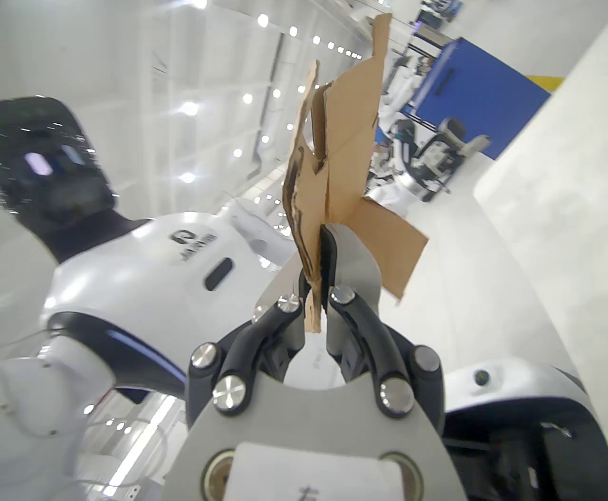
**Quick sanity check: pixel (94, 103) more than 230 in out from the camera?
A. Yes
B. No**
B. No

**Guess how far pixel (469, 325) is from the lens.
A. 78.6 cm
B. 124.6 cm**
B. 124.6 cm

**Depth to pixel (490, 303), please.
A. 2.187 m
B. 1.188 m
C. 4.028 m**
B. 1.188 m

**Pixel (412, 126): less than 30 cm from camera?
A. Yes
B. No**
B. No

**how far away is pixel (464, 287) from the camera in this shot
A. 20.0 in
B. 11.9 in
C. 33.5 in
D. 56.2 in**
D. 56.2 in

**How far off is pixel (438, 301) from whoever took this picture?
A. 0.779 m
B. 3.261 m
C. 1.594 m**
C. 1.594 m

